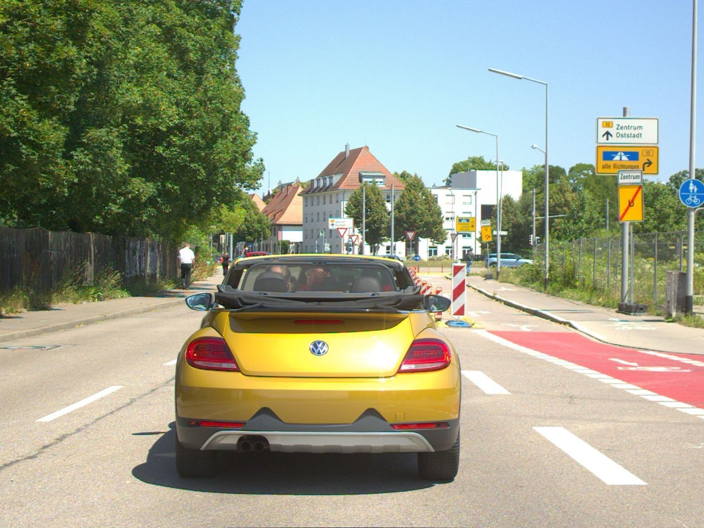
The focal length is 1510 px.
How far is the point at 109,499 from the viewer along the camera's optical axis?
927 centimetres

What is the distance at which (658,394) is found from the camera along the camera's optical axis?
16782mm

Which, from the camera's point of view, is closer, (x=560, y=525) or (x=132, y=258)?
(x=560, y=525)

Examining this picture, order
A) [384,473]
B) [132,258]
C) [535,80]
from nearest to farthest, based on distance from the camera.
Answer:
[384,473] → [132,258] → [535,80]

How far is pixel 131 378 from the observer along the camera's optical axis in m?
18.0

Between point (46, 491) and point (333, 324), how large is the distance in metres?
2.20

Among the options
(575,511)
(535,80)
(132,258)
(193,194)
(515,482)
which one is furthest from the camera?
(535,80)

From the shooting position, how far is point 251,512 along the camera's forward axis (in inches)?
348

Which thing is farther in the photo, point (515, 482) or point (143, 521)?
point (515, 482)

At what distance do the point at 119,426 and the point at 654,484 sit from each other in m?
5.02

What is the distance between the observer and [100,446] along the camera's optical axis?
38.7ft

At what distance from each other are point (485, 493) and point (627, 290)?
35592 millimetres

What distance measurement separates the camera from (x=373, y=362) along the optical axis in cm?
865

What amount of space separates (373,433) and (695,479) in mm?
2946

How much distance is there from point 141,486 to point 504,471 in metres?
2.56

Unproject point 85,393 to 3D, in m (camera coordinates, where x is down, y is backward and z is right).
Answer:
(1.37, -16.08, -2.85)

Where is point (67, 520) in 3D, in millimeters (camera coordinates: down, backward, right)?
(1450, -8567, -1617)

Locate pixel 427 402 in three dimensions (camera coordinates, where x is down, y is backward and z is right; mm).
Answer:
(779, -8516, 424)

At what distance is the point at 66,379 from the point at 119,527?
986 centimetres

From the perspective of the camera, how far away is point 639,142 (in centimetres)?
3840

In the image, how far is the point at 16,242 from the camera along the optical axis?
34.9m

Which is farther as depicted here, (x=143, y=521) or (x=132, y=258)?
(x=132, y=258)

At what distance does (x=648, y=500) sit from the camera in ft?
31.0
